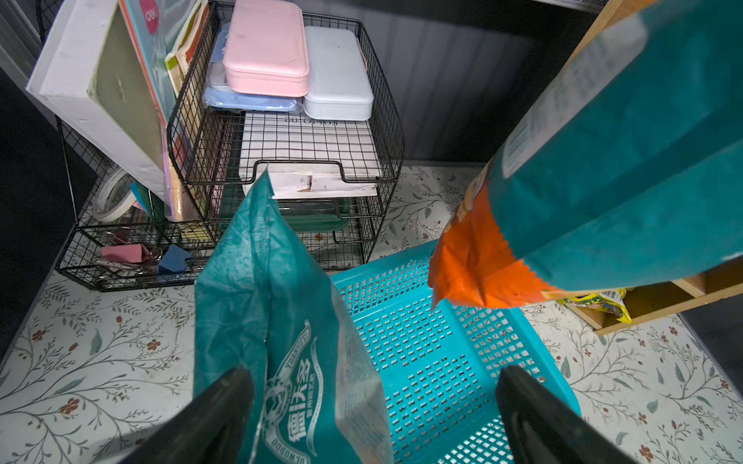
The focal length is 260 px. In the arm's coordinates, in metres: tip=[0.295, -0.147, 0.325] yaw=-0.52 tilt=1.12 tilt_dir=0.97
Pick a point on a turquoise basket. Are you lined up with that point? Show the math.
Turquoise basket: at (439, 353)
Where the gripper would land if it went straight down: (334, 422)
Gap right in the picture ≈ 0.159 m
Gap up in the picture ≈ 0.084 m
Picture right, in the arm's axes = (cos(yaw), sin(yaw)) = (cos(-0.52), sin(-0.52)) = (0.868, -0.497)
Picture up, in the arm's axes = (-sin(yaw), cos(yaw)) = (0.497, 0.868)
Move = gap right × picture right + gap up × picture up = 0.159 × (0.868, -0.497) + 0.084 × (0.497, 0.868) = (0.180, -0.006) m
New position = tip + move = (0.295, -0.147) + (0.180, -0.006) = (0.475, -0.153) m
Length of the move = √(0.180² + (-0.006)²) = 0.180 m
Lined up (within 0.02 m)? 0.180 ≥ 0.02, so no
